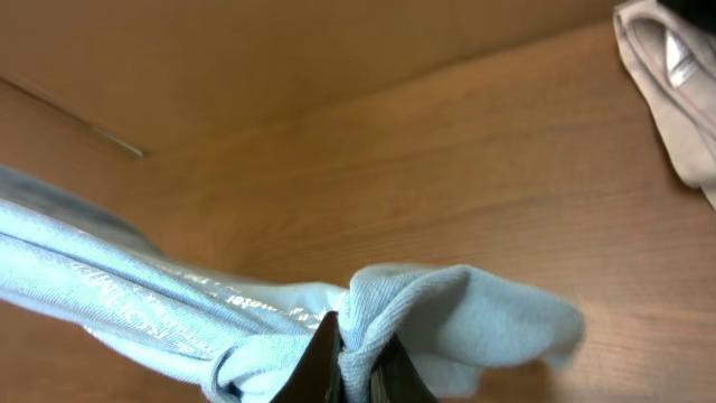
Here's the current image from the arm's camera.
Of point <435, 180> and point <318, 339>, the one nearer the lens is point <318, 339>.
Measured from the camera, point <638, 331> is 0.303 m away.
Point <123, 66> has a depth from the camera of 0.659 m.
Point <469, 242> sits 0.415 m from the camera.
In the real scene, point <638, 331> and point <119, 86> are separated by 0.884 m, point to point.
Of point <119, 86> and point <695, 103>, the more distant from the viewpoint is point <119, 86>.
